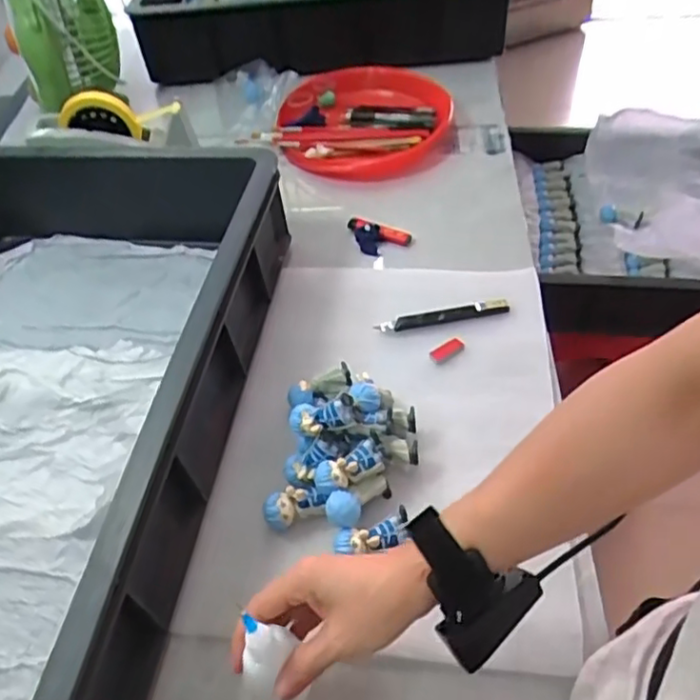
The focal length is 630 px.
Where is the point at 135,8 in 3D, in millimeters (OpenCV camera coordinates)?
(-353, -564, 1031)

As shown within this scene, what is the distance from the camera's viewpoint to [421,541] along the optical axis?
37.8 cm

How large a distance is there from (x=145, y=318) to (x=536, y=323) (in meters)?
0.414

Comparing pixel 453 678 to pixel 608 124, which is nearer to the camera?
pixel 453 678

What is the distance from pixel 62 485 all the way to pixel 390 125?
2.111 feet

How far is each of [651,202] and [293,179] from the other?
56.3 cm

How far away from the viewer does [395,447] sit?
1.723 feet

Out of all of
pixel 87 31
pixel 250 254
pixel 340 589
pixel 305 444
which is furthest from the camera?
pixel 87 31

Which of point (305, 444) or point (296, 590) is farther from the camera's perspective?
point (305, 444)

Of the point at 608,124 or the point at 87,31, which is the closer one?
the point at 87,31

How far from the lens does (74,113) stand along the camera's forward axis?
0.809 meters

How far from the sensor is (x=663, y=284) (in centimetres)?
87.6

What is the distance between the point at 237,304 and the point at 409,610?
0.332 meters

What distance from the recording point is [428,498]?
526 mm

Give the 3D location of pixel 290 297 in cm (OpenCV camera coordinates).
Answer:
(-6.4, -5.7, 67.5)

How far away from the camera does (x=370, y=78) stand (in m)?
0.955

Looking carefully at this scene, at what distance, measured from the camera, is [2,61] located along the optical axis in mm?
1113

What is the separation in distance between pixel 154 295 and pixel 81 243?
146mm

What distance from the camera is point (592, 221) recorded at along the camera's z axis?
3.256 feet

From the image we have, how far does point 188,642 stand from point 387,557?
193 mm

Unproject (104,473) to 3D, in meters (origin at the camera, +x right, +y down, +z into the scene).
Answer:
(-0.216, 0.109, 0.549)

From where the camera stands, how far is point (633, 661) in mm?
372

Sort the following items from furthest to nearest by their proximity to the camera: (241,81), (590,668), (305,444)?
1. (241,81)
2. (305,444)
3. (590,668)
